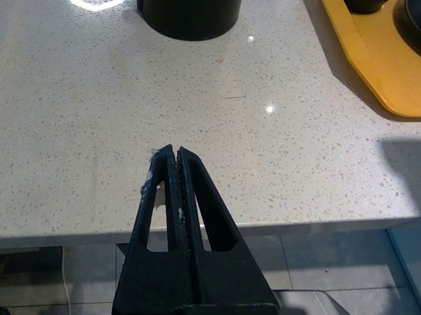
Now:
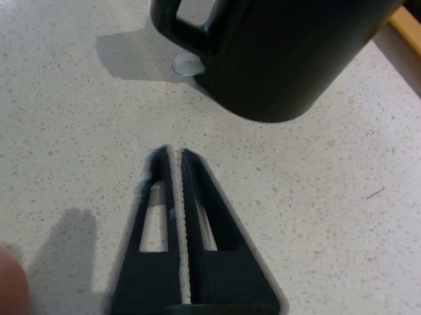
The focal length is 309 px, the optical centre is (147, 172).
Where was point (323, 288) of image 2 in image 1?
[153, 139]
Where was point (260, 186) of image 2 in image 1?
[147, 73]
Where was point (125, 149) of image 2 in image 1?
[70, 31]
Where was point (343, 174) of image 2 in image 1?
[219, 85]
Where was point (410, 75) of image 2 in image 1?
[331, 44]
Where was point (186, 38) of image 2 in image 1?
out of view
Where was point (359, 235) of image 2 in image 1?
[205, 121]
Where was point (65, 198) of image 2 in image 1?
[19, 44]
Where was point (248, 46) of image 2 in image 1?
out of view
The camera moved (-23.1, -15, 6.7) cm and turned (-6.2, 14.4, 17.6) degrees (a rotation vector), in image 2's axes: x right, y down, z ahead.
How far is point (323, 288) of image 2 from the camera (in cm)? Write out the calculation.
In image 1: (153, 139)
Lens distortion: small
Corrected for the turn = (153, 139) rotated by (6.2, -14.4, -17.6) degrees = (58, 115)
Disparity in x = 58 - 323 = -265 px
Pixels from centre = 58 - 147 = -89 px
Depth = (focal length · move right - pixels from centre · move ahead) / disparity = (309 · (-23.1) - (-89) · 6.7) / (-265) = (-7137.9 - (-596.3)) / (-265) = -6541.6 / (-265) = 24.7 cm
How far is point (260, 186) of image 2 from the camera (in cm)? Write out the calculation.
In image 1: (147, 73)
Lens distortion: small
Corrected for the turn = (147, 73) rotated by (6.2, -14.4, -17.6) degrees = (28, 47)
Disparity in x = 28 - 260 = -232 px
Pixels from centre = 28 - 147 = -119 px
Depth = (focal length · move right - pixels from centre · move ahead) / disparity = (309 · (-23.1) - (-119) · 6.7) / (-232) = (-7137.9 - (-797.3)) / (-232) = -6340.6 / (-232) = 27.3 cm
